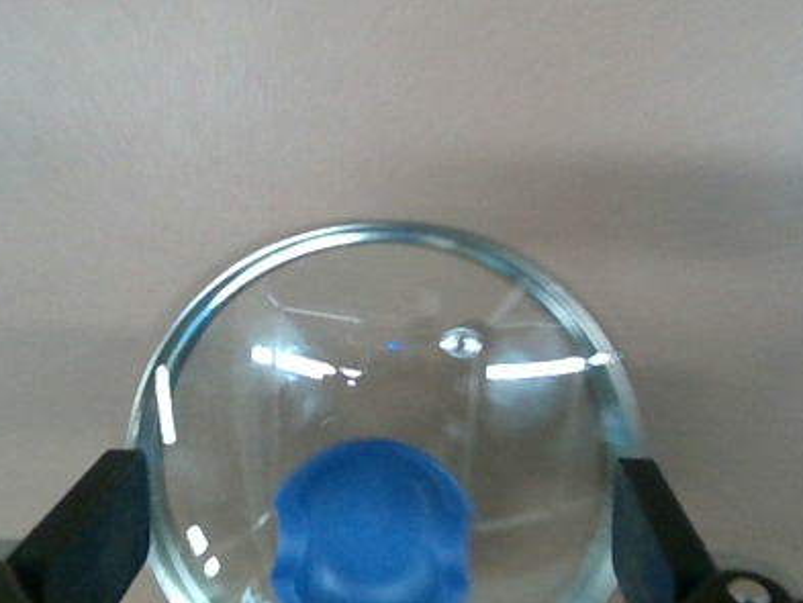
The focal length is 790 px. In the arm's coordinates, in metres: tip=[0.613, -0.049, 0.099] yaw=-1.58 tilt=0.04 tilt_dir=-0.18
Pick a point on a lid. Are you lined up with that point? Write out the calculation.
Lid: pixel (385, 315)
Going straight down, the gripper lands at: (399, 374)
Gap right in the image ≈ -0.004 m
Gap up in the image ≈ 0.021 m
Image right, in the arm's axes = (cos(yaw), sin(yaw)) = (cos(-1.58), sin(-1.58)) = (-0.009, -1.000)
Image up, in the arm's axes = (-sin(yaw), cos(yaw)) = (1.000, -0.009)
Move = gap right * image right + gap up * image up = -0.004 * (-0.009, -1.000) + 0.021 * (1.000, -0.009) = (0.021, 0.004) m
Target = tip + move = (0.613, -0.049) + (0.021, 0.004) = (0.634, -0.045) m
Length of the move = sqrt(0.021^2 + 0.004^2) = 0.021 m
Lined up (within 0.02 m)? 0.021 >= 0.02, so no
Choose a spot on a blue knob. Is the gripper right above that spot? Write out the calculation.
Blue knob: pixel (376, 542)
Going straight down, the gripper lands at: (399, 374)
Gap right in the image ≈ -0.005 m
Gap up in the image ≈ -0.031 m
Image right, in the arm's axes = (cos(yaw), sin(yaw)) = (cos(-1.58), sin(-1.58)) = (-0.009, -1.000)
Image up, in the arm's axes = (-sin(yaw), cos(yaw)) = (1.000, -0.009)
Move = gap right * image right + gap up * image up = -0.005 * (-0.009, -1.000) + (-0.031) * (1.000, -0.009) = (-0.031, 0.005) m
Target = tip + move = (0.613, -0.049) + (-0.031, 0.005) = (0.582, -0.044) m
Length of the move = sqrt((-0.031)^2 + 0.005^2) = 0.031 m
Lined up (within 0.02 m)? 0.031 >= 0.02, so no
